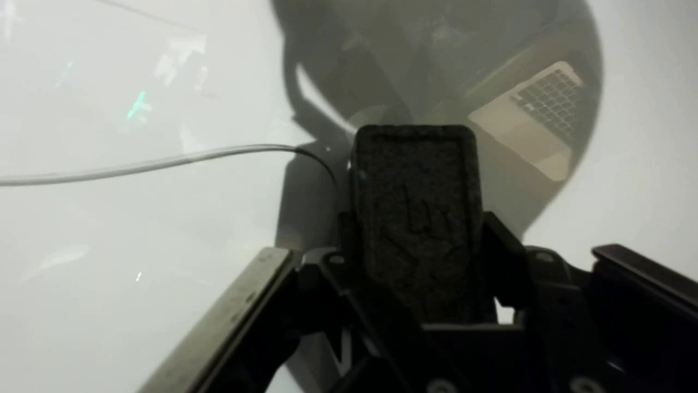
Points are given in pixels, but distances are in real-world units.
The straight-line distance between the spot at pixel column 192, row 333 and the spot at pixel column 216, row 311 is 0.8 cm.
The straight-line distance between the spot at pixel column 222, row 309 and the spot at pixel column 444, row 186 is 9.5 cm.
The straight-line distance between the spot at pixel column 432, row 283 and the spot at pixel column 583, row 365 is 7.0 cm.
Out of the spot at pixel column 216, row 311 and the spot at pixel column 432, row 283, the one further from the camera is the spot at pixel column 432, row 283.
The camera sees the spot at pixel column 192, row 333 at a depth of 9.1 cm.
